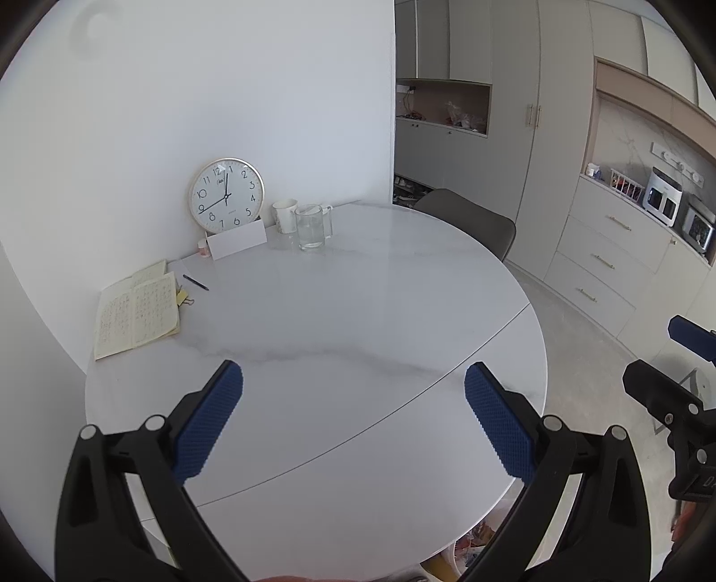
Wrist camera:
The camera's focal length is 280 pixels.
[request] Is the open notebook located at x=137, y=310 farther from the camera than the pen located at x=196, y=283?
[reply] nope
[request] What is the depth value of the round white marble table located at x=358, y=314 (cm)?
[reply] 62
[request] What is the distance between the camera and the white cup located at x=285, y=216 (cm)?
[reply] 88
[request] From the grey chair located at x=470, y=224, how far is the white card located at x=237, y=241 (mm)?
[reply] 808
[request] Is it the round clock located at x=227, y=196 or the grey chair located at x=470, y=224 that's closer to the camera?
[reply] round clock
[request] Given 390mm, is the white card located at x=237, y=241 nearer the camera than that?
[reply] nope
